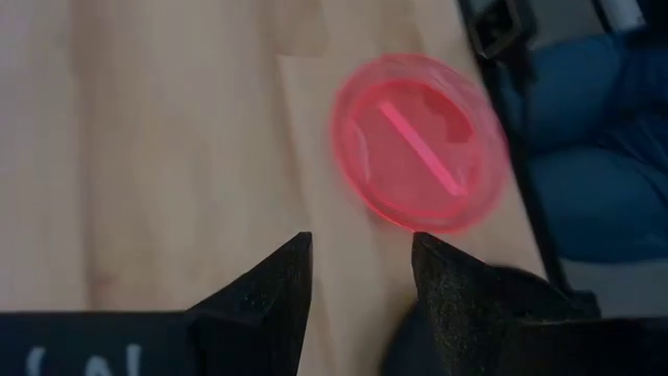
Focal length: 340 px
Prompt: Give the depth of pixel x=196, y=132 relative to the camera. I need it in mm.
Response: Approx. 240 millimetres

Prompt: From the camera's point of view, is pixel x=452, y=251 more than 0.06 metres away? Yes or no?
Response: Yes

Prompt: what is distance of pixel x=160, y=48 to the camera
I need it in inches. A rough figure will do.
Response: Approx. 10 inches

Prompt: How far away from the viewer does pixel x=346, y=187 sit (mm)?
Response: Approx. 263 millimetres

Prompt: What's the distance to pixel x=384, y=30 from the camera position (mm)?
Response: Approx. 318 millimetres

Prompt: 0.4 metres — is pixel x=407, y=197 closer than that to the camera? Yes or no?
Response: Yes

